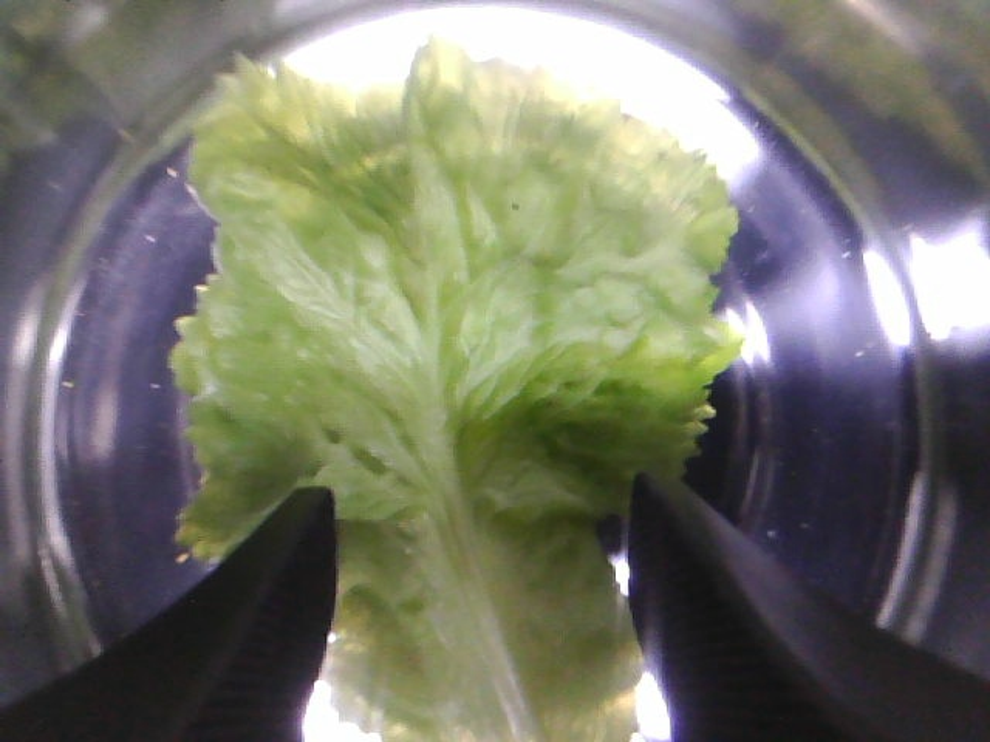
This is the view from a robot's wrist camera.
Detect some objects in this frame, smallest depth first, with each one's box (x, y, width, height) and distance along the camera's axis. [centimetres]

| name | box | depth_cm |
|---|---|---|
| clear glass bowl | [0, 0, 990, 702] | 14.8 |
| green lettuce leaf | [172, 42, 566, 700] | 15.6 |

